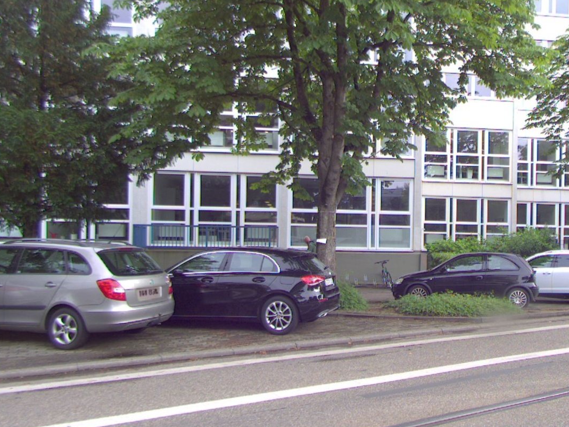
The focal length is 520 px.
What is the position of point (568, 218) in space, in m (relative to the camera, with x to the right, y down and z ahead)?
(18.22, 0.22, 31.43)

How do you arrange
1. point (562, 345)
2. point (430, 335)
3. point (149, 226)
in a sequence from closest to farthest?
point (562, 345) → point (430, 335) → point (149, 226)

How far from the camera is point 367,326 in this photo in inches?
365

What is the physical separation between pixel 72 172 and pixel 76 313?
560 centimetres

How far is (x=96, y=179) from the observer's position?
46.6ft

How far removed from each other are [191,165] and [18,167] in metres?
9.39

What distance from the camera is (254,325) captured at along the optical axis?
378 inches

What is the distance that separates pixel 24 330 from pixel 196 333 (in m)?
2.69

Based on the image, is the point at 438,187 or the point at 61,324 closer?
the point at 61,324

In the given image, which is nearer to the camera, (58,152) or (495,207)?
(58,152)

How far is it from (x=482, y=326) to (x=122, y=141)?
30.5ft

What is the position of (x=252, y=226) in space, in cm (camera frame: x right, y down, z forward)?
(-124, 52, 2176)

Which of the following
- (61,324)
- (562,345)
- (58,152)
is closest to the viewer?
(562,345)

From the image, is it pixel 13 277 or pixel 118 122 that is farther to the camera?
pixel 118 122

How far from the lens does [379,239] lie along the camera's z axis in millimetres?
21569

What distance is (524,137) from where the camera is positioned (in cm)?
3010

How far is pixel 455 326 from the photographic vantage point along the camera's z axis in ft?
31.4

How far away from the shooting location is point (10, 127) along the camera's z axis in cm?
1177

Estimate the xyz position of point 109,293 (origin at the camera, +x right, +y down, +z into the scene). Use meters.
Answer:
(-2.41, 1.10, 7.77)

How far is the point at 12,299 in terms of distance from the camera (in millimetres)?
8315

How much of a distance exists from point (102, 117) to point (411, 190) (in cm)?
1276

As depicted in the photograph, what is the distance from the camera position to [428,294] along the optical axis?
36.6ft

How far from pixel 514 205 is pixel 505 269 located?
24995 millimetres
